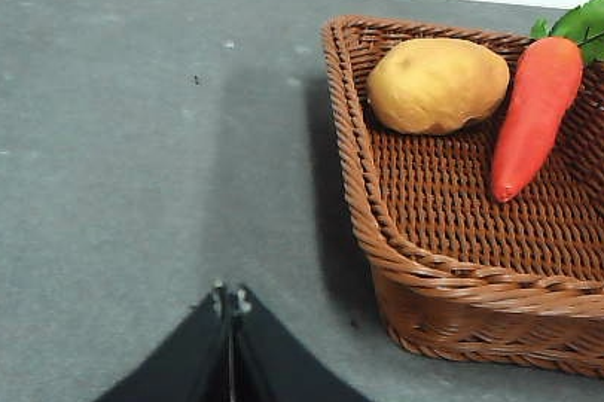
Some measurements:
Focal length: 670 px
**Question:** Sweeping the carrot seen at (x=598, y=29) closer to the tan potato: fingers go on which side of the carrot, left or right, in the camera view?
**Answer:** right

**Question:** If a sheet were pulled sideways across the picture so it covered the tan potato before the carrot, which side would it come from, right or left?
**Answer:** left

